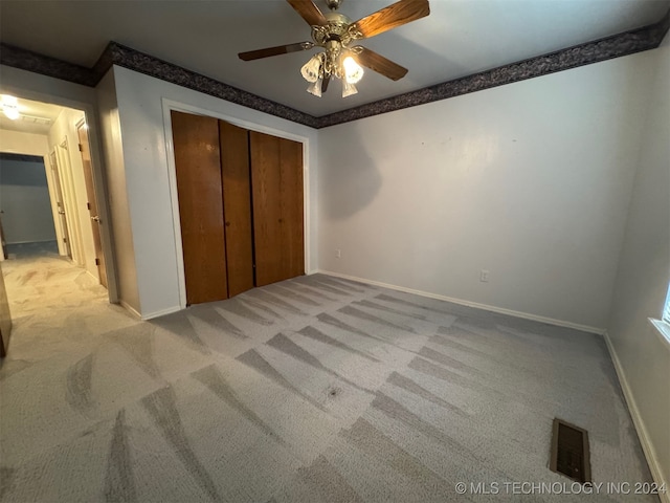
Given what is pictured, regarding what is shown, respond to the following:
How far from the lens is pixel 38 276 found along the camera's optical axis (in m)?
3.74

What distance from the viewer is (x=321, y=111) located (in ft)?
11.7

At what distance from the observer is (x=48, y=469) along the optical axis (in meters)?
1.06

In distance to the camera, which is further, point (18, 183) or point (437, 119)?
point (18, 183)

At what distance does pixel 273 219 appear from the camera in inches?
140

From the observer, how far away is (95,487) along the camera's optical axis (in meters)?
1.00

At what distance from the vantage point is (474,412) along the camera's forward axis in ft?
4.60

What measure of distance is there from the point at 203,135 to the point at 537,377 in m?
3.60

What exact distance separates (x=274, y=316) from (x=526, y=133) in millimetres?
3030

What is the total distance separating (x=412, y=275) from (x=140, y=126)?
3289mm

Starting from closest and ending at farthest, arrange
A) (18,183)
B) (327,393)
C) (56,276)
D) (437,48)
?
(327,393)
(437,48)
(56,276)
(18,183)

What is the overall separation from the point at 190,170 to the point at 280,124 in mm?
1424

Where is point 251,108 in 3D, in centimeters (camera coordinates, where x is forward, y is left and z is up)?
(306, 102, 176)

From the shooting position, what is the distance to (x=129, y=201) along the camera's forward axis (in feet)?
7.45

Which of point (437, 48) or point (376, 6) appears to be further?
point (437, 48)

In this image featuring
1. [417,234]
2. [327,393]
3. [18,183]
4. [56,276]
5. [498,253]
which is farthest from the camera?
[18,183]

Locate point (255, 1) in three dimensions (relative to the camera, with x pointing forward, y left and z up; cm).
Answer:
(162, 51, 163)

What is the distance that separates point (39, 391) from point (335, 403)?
5.88 feet

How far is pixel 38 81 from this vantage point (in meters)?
2.22

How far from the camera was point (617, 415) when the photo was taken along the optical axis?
1.38 m

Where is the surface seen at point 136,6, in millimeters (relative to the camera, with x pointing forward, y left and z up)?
(1669, 1333, 1642)

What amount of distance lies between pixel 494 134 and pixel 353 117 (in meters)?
1.78

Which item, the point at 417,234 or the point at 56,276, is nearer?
the point at 417,234
